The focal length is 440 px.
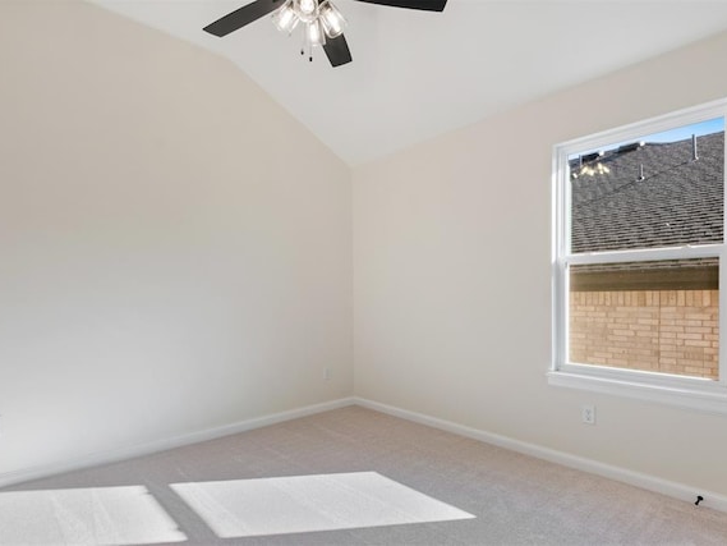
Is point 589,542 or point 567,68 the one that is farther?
point 567,68

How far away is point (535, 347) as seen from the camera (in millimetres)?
2919

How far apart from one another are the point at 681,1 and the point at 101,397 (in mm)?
3993

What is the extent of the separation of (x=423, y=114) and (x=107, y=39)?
2260 millimetres

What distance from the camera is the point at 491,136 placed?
3173 mm

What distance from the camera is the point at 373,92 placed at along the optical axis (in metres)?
3.46

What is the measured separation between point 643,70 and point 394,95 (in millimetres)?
1656

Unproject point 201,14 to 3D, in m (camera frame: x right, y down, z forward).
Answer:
(-1.14, -1.81, 3.12)

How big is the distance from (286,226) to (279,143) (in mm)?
735

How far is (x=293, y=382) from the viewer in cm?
396

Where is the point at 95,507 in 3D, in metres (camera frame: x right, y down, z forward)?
(-1.42, 1.24, 2.37)

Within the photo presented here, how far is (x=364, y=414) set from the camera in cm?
399

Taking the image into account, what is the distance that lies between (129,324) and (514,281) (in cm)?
268

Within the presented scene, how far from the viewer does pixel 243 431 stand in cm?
359

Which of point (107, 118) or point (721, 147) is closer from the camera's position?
point (721, 147)

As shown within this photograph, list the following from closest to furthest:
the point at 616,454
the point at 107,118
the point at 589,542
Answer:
the point at 589,542
the point at 616,454
the point at 107,118

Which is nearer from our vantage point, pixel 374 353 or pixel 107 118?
pixel 107 118

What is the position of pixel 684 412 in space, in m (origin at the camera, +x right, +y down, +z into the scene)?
(1.68, 0.73, 2.27)

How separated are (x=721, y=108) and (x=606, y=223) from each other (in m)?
0.79

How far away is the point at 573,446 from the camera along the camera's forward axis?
8.94ft

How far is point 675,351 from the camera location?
2389mm

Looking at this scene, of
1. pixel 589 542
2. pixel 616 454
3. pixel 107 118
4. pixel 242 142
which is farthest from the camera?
pixel 242 142

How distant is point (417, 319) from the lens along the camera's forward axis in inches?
149
